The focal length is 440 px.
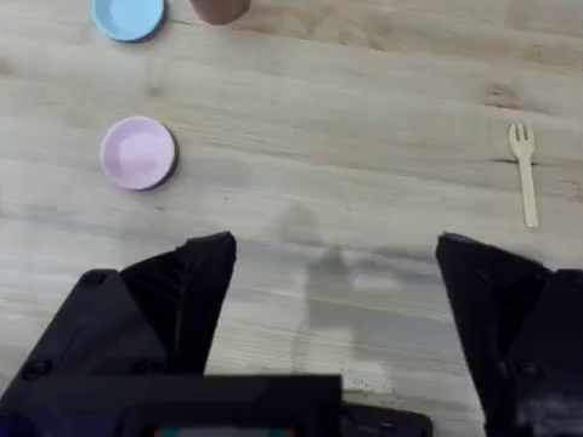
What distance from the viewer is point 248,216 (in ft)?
1.60

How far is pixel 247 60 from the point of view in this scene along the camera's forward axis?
50.0 cm

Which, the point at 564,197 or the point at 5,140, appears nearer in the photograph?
the point at 564,197

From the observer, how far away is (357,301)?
468 mm

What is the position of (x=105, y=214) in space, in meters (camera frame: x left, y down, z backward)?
(0.201, -0.005, -0.504)

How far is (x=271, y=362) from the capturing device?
18.63 inches

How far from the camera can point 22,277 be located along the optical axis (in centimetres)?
50.8

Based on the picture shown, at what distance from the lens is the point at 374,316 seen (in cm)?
46.5

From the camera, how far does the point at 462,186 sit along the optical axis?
46.4 centimetres

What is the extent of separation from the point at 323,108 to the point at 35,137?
320 mm

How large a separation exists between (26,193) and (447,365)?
1.611ft

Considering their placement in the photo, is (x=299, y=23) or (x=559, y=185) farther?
(x=299, y=23)

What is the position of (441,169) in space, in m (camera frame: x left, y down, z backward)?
(-0.163, -0.053, -0.468)

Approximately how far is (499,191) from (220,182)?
11.92 inches

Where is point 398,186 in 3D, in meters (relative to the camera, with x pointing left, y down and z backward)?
(-0.116, -0.035, -0.471)

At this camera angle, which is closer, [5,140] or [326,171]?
[326,171]

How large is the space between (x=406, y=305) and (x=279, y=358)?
14.4 centimetres

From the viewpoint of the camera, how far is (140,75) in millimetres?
512

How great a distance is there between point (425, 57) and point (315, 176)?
0.18m

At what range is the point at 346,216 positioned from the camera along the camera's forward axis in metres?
0.47

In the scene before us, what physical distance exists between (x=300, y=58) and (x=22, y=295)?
0.40 meters
